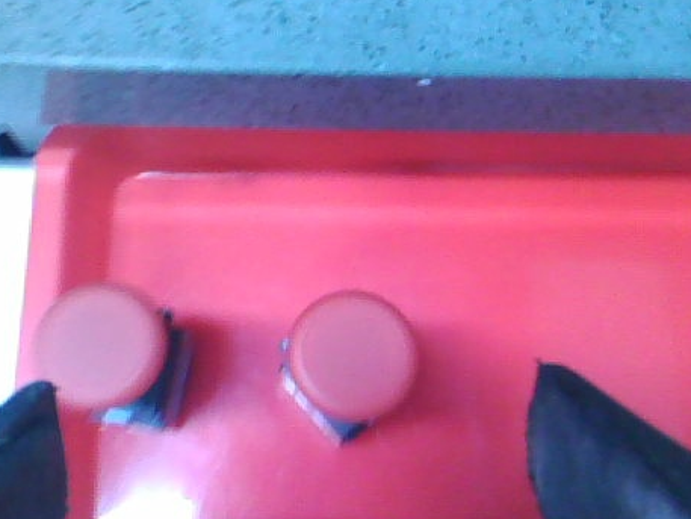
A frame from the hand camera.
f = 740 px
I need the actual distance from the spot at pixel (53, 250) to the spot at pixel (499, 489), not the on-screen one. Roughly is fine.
184 mm.
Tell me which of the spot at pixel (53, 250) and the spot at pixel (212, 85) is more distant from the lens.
The spot at pixel (53, 250).
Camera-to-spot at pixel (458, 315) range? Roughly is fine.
299 mm.
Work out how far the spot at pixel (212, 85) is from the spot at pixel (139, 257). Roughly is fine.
96 mm.
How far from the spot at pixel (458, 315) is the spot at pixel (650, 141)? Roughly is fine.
97 mm.
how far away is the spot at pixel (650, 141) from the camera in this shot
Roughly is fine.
289 mm.
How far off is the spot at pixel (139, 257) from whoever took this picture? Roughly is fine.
295 mm.
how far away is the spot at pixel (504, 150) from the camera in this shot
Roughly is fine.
297 mm.
